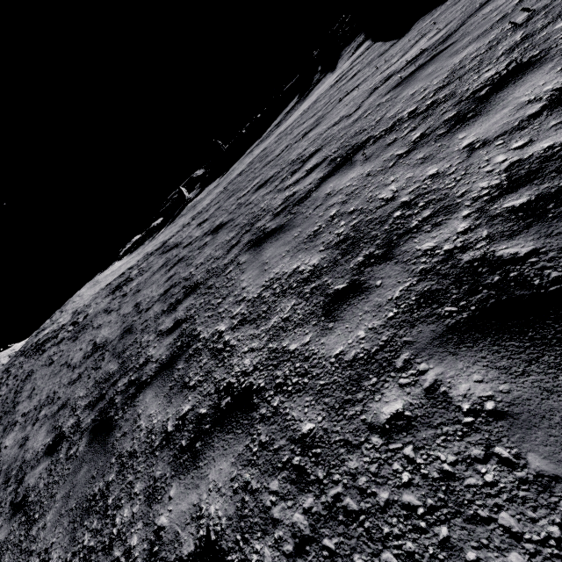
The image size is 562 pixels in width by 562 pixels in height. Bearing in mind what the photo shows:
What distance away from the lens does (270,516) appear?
1.61m

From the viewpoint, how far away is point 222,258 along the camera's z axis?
19.9 ft

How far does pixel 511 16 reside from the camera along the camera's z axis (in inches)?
150

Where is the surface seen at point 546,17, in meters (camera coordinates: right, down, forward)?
(2.94, -2.92, 3.11)

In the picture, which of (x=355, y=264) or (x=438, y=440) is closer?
(x=438, y=440)

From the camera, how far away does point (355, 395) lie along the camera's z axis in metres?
1.70

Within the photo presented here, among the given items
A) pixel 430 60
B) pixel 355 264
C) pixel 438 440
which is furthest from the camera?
pixel 430 60

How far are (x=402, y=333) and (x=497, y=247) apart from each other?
0.75 meters

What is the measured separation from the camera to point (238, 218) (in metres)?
7.69

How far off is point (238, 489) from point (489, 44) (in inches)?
225

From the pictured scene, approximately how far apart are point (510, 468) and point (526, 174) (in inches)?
70.9

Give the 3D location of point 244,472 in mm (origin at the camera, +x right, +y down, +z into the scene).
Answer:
(-251, 1322, 1936)

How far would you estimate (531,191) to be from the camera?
1750 millimetres

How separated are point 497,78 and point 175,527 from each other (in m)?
5.09

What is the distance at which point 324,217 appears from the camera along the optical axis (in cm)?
372

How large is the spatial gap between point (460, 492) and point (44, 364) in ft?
61.5

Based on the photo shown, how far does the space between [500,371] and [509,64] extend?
3513 millimetres

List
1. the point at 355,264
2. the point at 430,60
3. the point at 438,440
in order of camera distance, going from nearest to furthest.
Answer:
the point at 438,440 → the point at 355,264 → the point at 430,60

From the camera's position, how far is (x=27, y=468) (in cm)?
607

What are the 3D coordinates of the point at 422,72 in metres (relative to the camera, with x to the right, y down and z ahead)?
(2.46, -3.62, 4.88)

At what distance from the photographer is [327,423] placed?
172 cm

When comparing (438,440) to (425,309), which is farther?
(425,309)

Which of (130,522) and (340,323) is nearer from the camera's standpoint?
(340,323)
